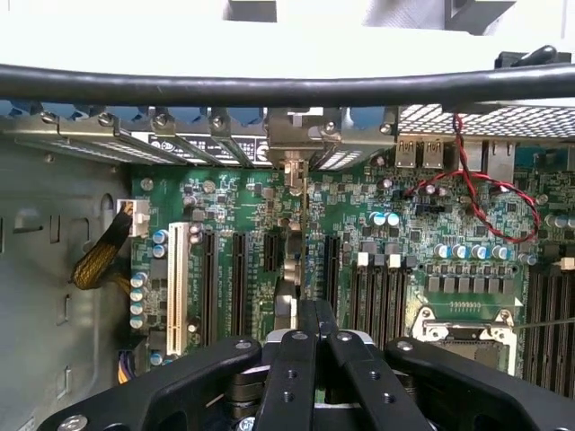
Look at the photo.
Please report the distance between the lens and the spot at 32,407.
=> I'd say 16.1 cm.
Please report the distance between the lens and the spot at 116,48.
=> I'd say 8.4 cm.
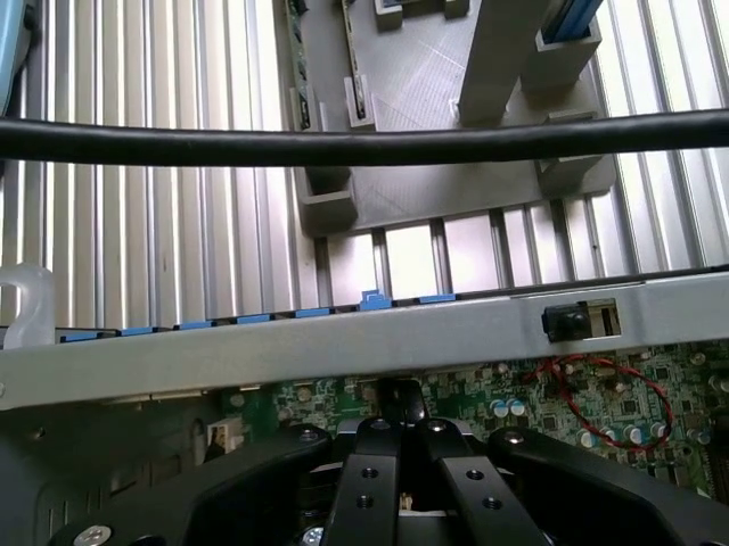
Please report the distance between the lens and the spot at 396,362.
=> I'd say 12.0 cm.
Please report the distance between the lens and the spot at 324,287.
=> I'd say 30.2 cm.
